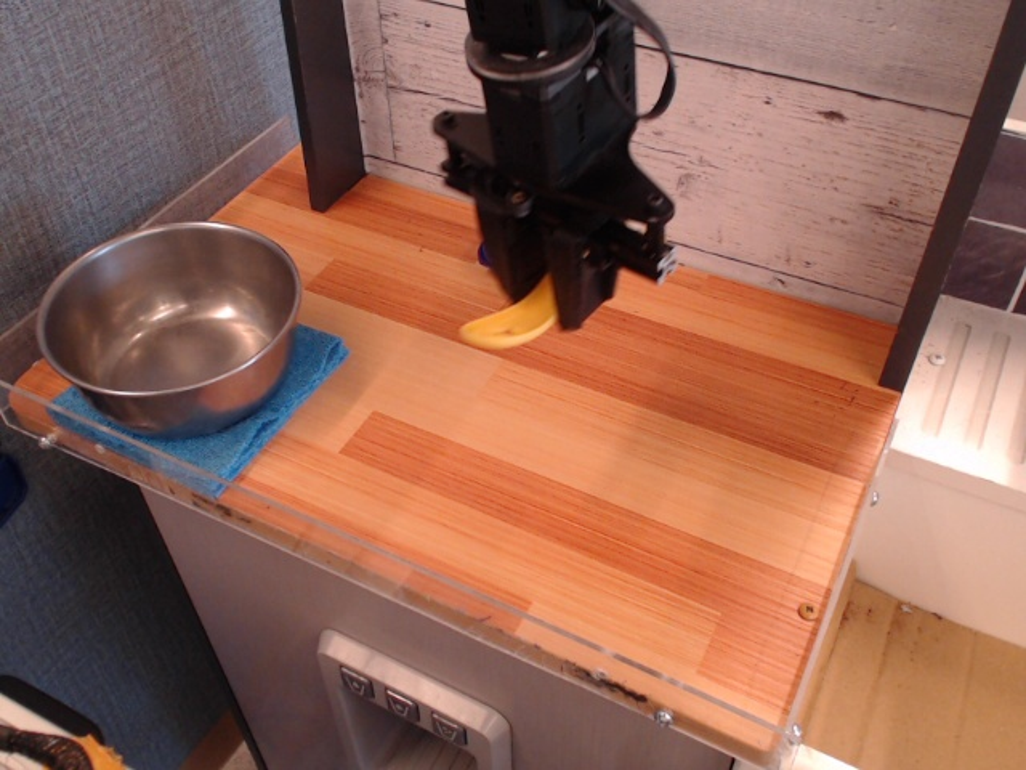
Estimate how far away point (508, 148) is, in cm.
32.2
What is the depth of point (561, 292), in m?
0.354
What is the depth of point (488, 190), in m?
0.349
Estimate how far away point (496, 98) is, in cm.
30.9
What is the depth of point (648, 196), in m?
0.314
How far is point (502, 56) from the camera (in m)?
0.293
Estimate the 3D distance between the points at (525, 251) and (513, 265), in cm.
0.7
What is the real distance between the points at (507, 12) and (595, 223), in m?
0.077
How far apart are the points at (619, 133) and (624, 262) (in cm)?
4.5
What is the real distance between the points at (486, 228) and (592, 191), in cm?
5.3
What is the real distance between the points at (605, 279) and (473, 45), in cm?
10.5
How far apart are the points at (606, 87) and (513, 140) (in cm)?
3.5
